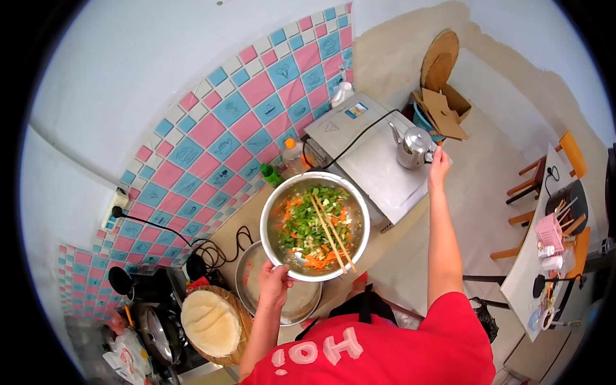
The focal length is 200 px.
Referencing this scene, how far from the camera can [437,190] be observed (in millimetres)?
428

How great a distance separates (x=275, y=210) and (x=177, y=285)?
0.781 meters

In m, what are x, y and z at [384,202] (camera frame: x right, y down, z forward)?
(0.183, 0.025, 0.557)

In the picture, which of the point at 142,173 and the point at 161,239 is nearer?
the point at 142,173

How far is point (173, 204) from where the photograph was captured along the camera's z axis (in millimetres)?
574

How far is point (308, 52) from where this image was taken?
0.512 m

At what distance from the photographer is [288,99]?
2.061ft

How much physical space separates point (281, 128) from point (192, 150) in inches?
13.88

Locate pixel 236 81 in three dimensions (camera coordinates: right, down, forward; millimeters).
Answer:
(-233, -306, 438)

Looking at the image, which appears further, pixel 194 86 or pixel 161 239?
pixel 161 239

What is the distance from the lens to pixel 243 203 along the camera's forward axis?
3.001ft

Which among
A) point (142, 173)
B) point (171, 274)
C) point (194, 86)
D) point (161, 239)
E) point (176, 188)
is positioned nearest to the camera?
point (194, 86)

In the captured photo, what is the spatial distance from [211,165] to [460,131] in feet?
5.098

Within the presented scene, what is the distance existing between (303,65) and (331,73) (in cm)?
16.0

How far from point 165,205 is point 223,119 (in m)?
0.378

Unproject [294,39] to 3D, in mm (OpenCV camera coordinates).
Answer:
(-81, -453, 444)

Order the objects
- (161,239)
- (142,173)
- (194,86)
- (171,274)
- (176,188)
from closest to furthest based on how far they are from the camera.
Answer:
(194,86) < (142,173) < (176,188) < (161,239) < (171,274)

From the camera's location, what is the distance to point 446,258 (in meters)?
0.334

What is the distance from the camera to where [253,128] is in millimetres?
623

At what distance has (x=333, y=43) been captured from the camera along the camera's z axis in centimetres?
55.1

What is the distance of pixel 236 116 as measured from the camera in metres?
0.536

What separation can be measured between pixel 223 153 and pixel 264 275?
0.437 m

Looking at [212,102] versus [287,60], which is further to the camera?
[287,60]
